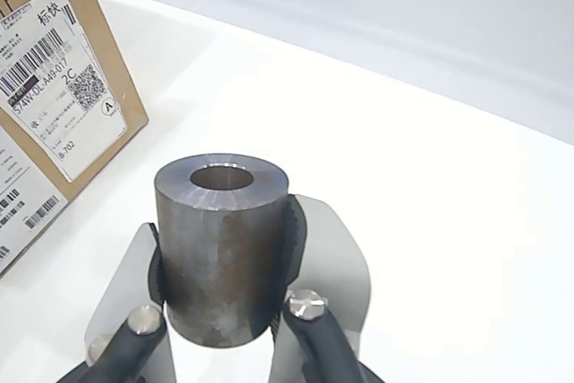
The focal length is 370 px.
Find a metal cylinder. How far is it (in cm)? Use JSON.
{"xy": [218, 205], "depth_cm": 8.9}
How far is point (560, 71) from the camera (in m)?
1.100
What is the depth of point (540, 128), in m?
1.006
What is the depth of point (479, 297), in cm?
22.7
